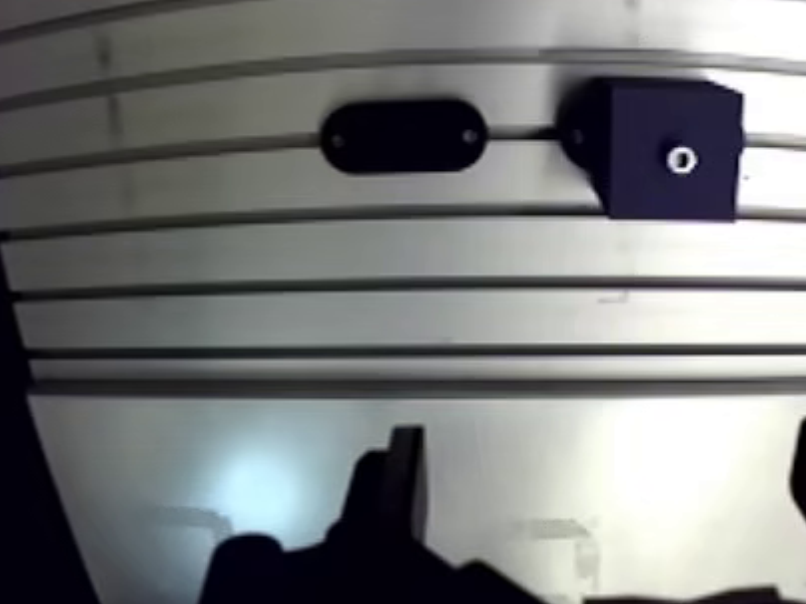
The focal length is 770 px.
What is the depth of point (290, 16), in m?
0.435
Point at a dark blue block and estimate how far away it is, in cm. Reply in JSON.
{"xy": [665, 152], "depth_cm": 39.8}
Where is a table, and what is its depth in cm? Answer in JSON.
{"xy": [495, 309], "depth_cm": 51.9}
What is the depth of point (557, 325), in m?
0.522
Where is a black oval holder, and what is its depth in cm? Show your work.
Position in the image: (403, 136)
Opposite edges: (318, 138), (487, 133)
Size in pixels = √((487 − 318)² + (138 − 133)²) = 169 px
Physical size ≈ 10.6 cm
Distance from the camera = focal length × physical size ÷ size in pixels = 770 × 10.6 ÷ 169 = 48.3 cm
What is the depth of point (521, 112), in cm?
46.1
